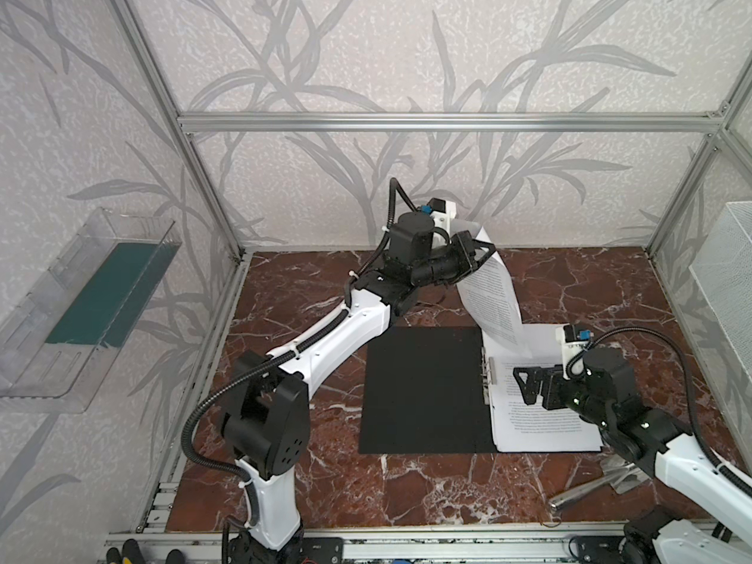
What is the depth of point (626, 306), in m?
1.122
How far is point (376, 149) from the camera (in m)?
1.043
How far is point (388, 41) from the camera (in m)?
0.860
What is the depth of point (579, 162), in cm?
107.6
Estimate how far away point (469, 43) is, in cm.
86.3
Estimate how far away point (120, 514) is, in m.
0.818
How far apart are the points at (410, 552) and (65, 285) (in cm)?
71.9
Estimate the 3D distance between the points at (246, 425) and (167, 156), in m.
0.736
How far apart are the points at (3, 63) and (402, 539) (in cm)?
94.4
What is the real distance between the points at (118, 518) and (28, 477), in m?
0.234
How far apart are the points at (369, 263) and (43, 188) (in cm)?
49.6
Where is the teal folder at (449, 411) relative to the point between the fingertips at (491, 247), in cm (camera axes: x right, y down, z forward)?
-7.2, 33.9, 12.1
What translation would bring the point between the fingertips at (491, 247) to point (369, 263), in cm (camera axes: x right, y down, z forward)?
-21.0, 3.7, -12.0
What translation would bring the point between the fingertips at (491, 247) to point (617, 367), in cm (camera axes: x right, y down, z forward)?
14.7, 18.7, -19.4
